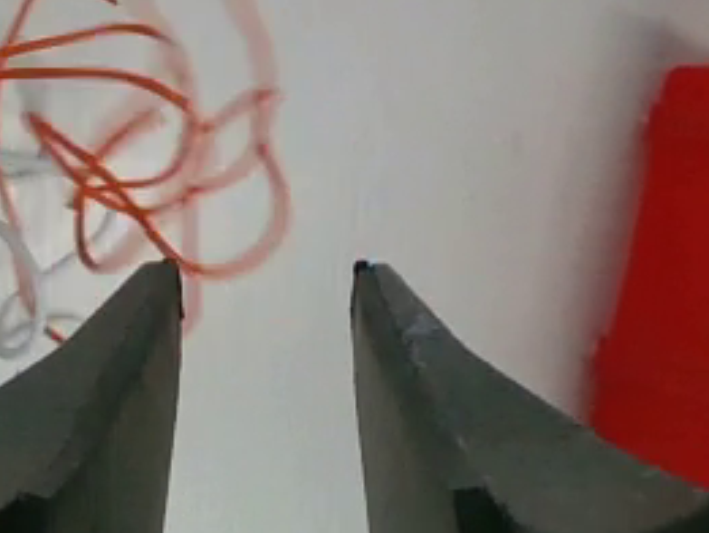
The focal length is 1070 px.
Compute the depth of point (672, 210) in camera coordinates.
About 40.0 cm.
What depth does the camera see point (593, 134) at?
Approximately 39.3 cm.
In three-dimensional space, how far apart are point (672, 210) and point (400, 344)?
It comes to 31.0 cm.
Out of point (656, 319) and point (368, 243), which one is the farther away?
The farther one is point (656, 319).
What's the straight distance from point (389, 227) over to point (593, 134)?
The distance is about 9.9 cm.
